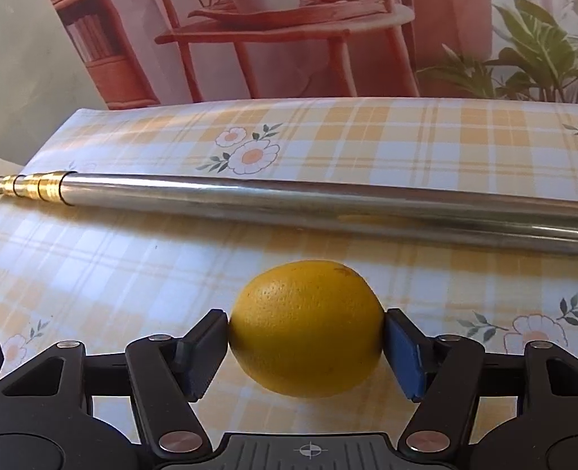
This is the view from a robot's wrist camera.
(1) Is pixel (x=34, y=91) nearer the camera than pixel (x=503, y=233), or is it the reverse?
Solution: pixel (x=503, y=233)
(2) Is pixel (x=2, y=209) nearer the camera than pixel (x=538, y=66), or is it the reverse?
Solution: pixel (x=2, y=209)
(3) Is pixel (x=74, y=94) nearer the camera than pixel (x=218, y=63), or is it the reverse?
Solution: pixel (x=218, y=63)
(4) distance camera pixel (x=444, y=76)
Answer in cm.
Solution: 57.0
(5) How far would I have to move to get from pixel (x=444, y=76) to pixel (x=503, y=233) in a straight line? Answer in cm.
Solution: 46.8
